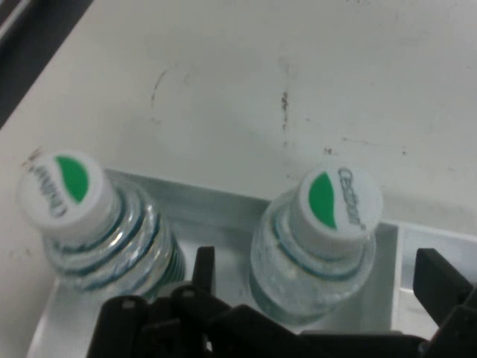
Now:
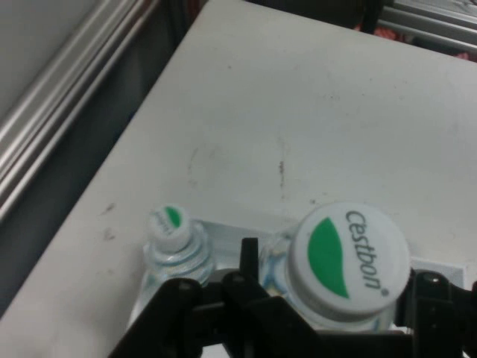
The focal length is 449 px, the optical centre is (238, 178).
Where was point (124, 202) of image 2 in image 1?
[55, 148]
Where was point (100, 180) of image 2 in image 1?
[21, 115]
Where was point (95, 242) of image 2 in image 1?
[9, 207]
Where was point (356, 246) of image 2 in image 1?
moved
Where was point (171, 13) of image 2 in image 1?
out of view
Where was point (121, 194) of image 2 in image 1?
[50, 136]
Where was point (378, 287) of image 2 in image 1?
moved
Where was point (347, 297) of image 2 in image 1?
moved
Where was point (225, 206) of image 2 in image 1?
[202, 157]
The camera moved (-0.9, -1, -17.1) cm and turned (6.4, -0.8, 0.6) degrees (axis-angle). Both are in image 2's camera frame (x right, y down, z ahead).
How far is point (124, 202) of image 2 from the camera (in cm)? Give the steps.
In image 1: (55, 148)
Lens distortion: small
With the camera's turn undone = (55, 148) rotated by (-6.4, 0.8, -0.6) degrees = (62, 200)
Parallax in x = 62 − 124 = -62 px
Pixels from centre = 62 − 238 = -176 px
Depth = (focal length × move right − pixels from centre × move ahead) / parallax = (449 × (-0.9) − (-176) × (-17.1)) / (-62) = (-404.1 − 3009.6) / (-62) = -3413.7 / (-62) = 55.1 cm
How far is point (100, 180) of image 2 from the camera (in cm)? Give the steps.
In image 1: (21, 115)
Lens distortion: small
With the camera's turn undone = (21, 115) rotated by (-6.4, 0.8, -0.6) degrees = (30, 168)
Parallax in x = 30 − 100 = -70 px
Pixels from centre = 30 − 238 = -208 px
Depth = (focal length × move right − pixels from centre × move ahead) / parallax = (449 × (-0.9) − (-208) × (-17.1)) / (-70) = (-404.1 − 3556.8) / (-70) = -3960.9 / (-70) = 56.6 cm
